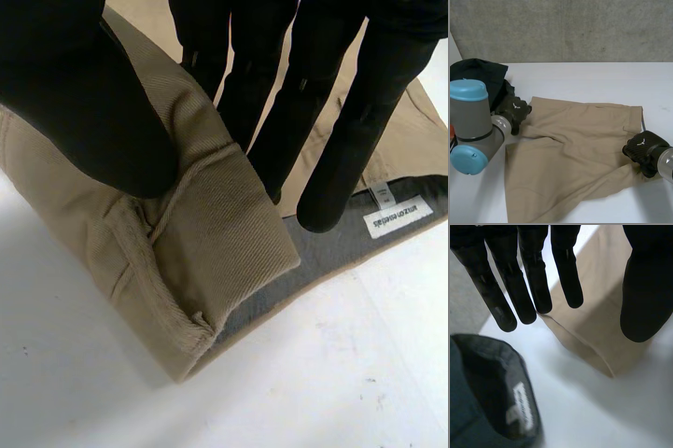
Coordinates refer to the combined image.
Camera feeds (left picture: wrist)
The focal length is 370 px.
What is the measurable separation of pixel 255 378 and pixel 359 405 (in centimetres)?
6.8

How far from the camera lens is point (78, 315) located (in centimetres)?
14.5

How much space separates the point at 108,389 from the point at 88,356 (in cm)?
1.5

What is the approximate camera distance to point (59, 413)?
0.427ft

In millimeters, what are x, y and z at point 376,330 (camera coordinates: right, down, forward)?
(93, 65, 228)

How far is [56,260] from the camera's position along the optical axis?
148 mm

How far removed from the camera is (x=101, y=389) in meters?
0.140

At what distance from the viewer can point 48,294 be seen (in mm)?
142

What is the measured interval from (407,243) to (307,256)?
104 mm

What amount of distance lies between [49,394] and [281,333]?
112mm

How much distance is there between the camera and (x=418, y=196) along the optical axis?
11.34 inches

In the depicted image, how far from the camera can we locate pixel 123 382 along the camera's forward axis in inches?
5.70

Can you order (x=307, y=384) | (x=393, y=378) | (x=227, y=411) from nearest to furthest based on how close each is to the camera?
1. (x=227, y=411)
2. (x=307, y=384)
3. (x=393, y=378)

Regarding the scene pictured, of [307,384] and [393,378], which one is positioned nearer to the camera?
[307,384]

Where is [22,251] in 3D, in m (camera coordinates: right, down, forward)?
(-0.080, 0.011, 0.143)

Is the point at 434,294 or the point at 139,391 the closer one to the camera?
the point at 139,391

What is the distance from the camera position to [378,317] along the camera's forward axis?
0.233 m

